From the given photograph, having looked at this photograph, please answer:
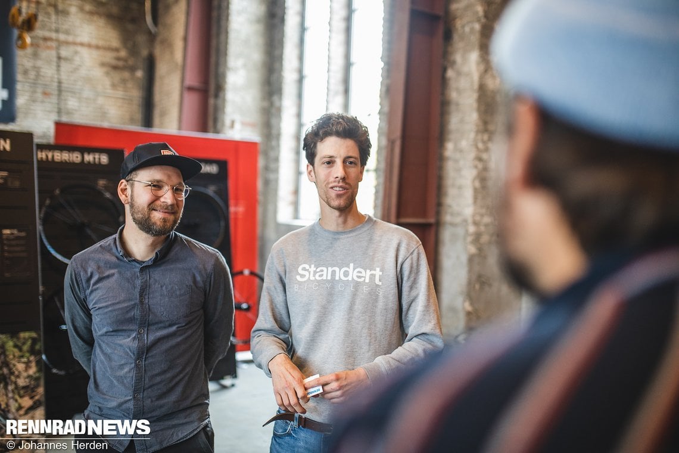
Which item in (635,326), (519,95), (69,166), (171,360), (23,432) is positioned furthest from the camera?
(69,166)

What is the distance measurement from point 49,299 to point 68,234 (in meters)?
0.50

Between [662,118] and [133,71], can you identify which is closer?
[662,118]

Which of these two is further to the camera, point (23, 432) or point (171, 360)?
point (23, 432)

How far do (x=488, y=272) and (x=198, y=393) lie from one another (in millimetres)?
3316

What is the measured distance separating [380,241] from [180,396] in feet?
3.03

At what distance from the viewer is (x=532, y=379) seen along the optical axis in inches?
16.7

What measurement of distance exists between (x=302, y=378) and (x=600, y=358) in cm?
132

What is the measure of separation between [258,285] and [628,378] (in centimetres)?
666

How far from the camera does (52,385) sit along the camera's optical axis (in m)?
3.90

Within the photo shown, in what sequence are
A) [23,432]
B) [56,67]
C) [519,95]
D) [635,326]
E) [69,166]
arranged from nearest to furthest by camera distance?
[635,326], [519,95], [23,432], [69,166], [56,67]

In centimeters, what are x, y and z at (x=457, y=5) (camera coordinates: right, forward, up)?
(110, 502, 205)

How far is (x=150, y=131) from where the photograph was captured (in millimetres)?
5395

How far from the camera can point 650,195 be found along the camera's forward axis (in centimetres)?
43

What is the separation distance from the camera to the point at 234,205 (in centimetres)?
595

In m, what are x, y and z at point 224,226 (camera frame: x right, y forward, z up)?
(-1.02, 4.82, 0.00)

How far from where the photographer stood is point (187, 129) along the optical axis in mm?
8328

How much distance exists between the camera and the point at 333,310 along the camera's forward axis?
177cm

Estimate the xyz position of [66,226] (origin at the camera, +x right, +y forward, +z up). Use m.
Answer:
(-2.05, 4.06, 0.00)

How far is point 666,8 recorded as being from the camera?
1.44ft

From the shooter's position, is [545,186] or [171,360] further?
[171,360]

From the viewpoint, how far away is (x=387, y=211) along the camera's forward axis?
5.38m

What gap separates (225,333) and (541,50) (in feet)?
6.48
